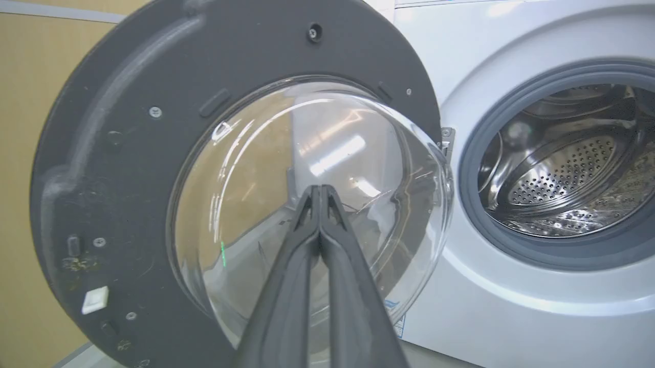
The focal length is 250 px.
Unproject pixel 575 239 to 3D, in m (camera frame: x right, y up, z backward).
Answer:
(0.441, -0.109, -0.416)

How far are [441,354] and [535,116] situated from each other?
65.8 cm

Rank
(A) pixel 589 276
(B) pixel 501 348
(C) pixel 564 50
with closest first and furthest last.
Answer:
(C) pixel 564 50 < (A) pixel 589 276 < (B) pixel 501 348

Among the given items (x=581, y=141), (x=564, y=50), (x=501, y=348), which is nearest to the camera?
(x=564, y=50)

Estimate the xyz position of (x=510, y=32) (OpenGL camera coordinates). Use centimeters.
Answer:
(25.8, 20.2, -33.2)

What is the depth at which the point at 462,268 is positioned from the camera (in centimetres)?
47.9

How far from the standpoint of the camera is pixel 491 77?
371 millimetres

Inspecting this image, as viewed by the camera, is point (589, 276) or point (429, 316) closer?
point (589, 276)

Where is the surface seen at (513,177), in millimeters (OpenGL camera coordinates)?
(555, 2, -718)

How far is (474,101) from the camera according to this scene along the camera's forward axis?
39.2cm

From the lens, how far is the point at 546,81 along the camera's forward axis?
341mm

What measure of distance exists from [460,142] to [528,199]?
492 mm

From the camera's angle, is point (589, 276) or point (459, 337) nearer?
point (589, 276)

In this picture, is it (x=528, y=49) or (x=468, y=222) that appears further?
(x=468, y=222)

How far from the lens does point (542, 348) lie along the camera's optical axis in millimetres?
455

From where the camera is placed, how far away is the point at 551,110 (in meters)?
0.62

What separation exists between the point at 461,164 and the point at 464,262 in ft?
0.65

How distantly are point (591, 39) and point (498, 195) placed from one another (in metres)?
0.54

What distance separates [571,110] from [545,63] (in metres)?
0.42

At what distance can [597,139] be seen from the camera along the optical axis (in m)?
0.60

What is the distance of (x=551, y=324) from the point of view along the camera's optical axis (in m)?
0.43

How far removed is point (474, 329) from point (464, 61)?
0.52m

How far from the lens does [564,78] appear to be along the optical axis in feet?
1.08
